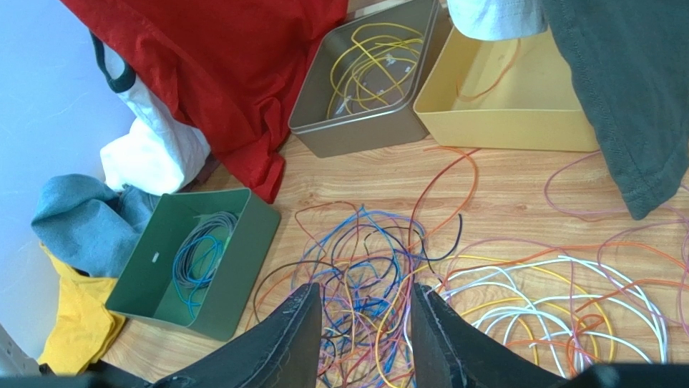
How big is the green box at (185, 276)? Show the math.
Real size ~ 20.2 cm
Edges: (166, 326), (221, 190)
Size in pixels = sqrt((221 - 166)**2 + (326 - 190)**2) = 147 px
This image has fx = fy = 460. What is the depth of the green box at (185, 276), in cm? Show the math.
Distance from the camera = focal length * real size / size in pixels = 460 * 20.2 / 147 = 63.2 cm
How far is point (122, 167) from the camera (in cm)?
76.9
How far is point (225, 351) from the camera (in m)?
0.092
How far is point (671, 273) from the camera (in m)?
0.327
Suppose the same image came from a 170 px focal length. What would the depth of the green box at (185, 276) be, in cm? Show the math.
Distance from the camera = focal length * real size / size in pixels = 170 * 20.2 / 147 = 23.4 cm
